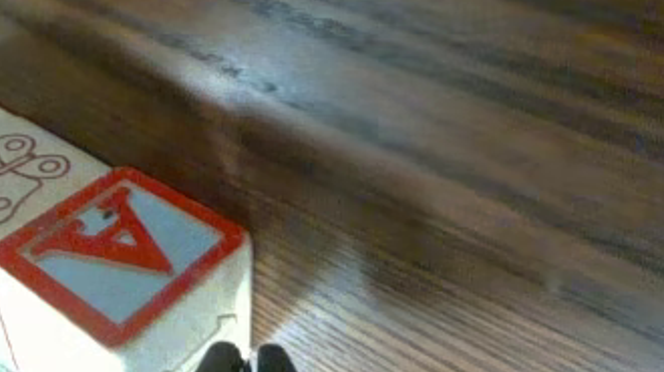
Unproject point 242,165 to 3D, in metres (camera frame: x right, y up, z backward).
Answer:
(-0.014, 0.003, -0.098)

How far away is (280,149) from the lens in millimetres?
92

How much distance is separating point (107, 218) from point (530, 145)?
6.3 centimetres

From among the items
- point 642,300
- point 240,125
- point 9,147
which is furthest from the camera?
point 9,147

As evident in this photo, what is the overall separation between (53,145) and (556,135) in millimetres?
91

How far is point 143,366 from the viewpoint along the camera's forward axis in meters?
0.088

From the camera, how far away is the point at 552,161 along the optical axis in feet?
0.232

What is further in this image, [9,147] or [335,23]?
[9,147]

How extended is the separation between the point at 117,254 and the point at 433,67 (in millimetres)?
53

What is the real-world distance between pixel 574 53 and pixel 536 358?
0.131ft

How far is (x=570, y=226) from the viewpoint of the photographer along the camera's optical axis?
0.241 ft

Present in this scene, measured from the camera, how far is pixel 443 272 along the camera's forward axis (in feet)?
0.284

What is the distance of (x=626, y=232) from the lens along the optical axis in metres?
0.070

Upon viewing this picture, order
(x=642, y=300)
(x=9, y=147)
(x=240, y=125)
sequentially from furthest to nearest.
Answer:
(x=9, y=147)
(x=240, y=125)
(x=642, y=300)

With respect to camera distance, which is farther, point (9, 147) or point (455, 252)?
point (9, 147)

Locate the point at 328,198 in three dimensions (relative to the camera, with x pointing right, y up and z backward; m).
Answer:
(-0.001, -0.002, -0.091)

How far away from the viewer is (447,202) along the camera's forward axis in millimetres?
81

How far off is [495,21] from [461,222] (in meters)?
0.025

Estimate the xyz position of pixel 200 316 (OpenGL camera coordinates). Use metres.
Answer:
(-0.020, -0.019, -0.097)

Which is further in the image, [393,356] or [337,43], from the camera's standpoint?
[393,356]

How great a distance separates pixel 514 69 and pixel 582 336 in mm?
33

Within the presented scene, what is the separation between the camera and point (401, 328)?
0.096 metres

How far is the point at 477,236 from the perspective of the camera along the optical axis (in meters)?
0.081
